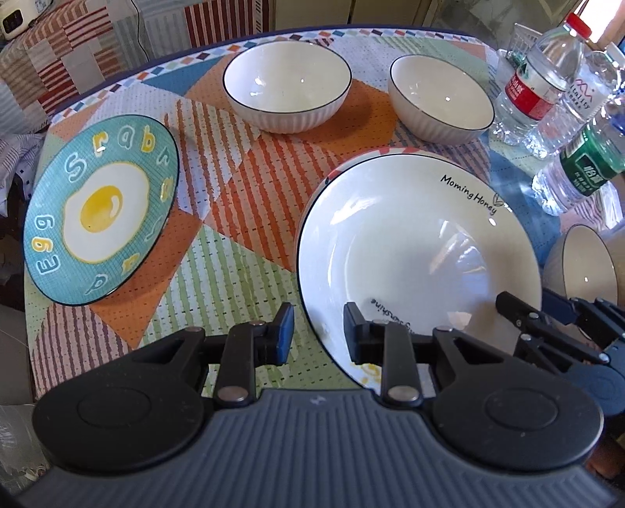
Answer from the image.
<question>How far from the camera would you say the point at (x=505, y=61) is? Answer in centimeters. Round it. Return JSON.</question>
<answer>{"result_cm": 31}</answer>
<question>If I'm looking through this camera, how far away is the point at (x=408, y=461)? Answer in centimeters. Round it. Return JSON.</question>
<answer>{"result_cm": 4}</answer>
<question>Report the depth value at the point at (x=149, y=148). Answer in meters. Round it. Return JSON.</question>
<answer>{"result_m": 0.25}</answer>
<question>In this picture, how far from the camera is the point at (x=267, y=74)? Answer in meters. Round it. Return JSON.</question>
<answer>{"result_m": 0.26}</answer>
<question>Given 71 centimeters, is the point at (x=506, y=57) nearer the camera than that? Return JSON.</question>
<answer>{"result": true}</answer>
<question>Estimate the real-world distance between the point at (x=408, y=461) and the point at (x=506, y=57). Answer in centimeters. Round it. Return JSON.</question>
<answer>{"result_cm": 50}</answer>
